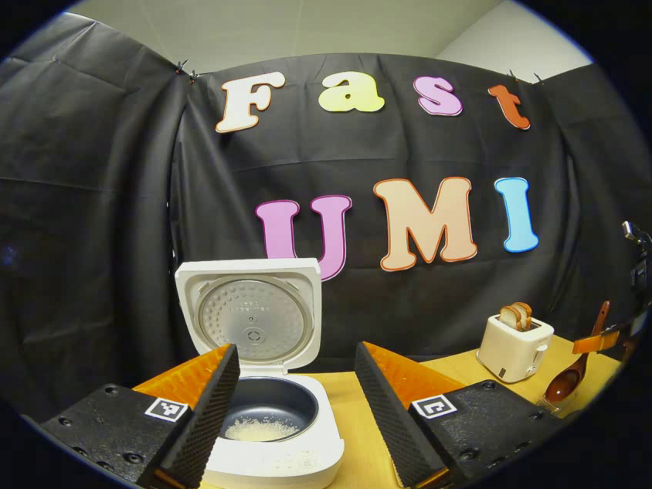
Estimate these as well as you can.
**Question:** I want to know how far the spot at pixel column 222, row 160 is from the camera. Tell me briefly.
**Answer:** The camera is separated from the spot at pixel column 222, row 160 by 0.778m.

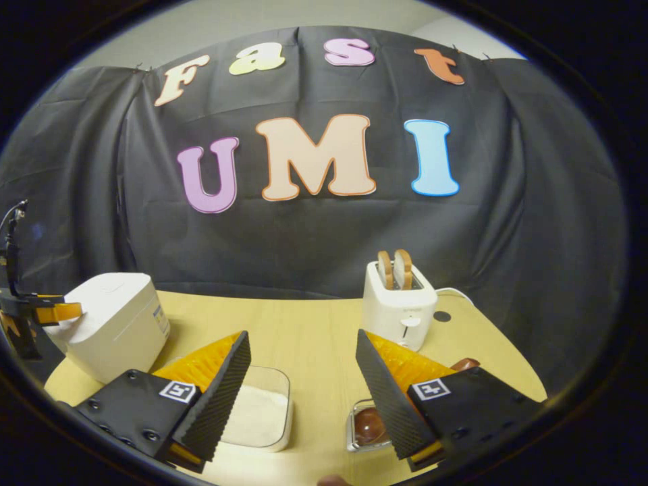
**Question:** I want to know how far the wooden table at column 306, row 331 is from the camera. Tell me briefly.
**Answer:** The camera is separated from the wooden table at column 306, row 331 by 0.495m.

